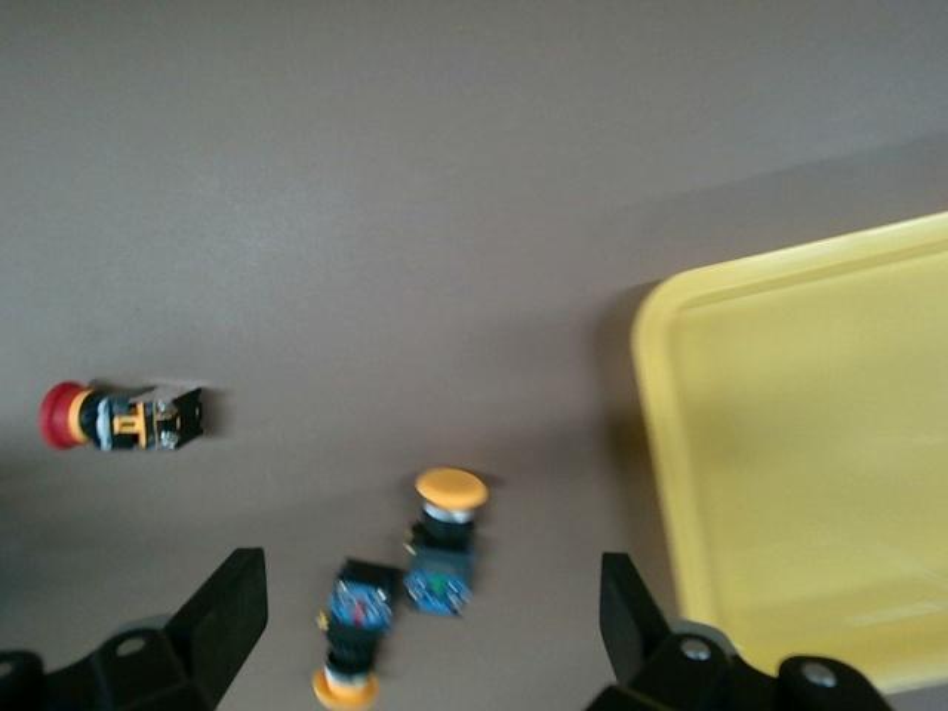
**Question:** If arms enter from the left and right edges of the photo and the nearer arm always does the grasp, should the right arm take the yellow tray at [791, 363]?
A: yes
B: no
**Answer:** A

**Question:** If you read the photo like a line of English text, does the yellow tray at [791, 363] come after or before the middle?
A: before
B: after
**Answer:** B

